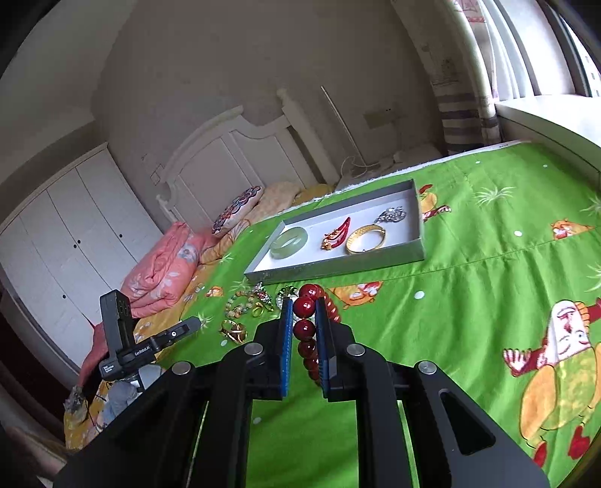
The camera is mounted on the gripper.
What's the depth to the spot at (279, 199)? Tell me briefly.
The camera is 1.152 meters from the spot at (279, 199).
please estimate depth for the spot at (180, 240)
Tell me briefly.
1.244 meters from the camera.
need distance the spot at (180, 240) to the spot at (279, 199)
Tell me briefly.
Roughly 0.650 meters in a straight line.
How far away from the viewer does the spot at (218, 77) sit? Tell me briefly.
1.009 meters, roughly.
How far does the spot at (312, 110) lie from the point of view of this shot? Tell me briefly.
Around 1.022 meters.
Tell me how far it is between the spot at (259, 207) and the spot at (305, 223). Tell me briefly.
Looks like 0.698 meters.
How much distance lies between the spot at (397, 214) and the spot at (218, 77), point to point? Tell me briefly.
Approximately 1.320 meters.
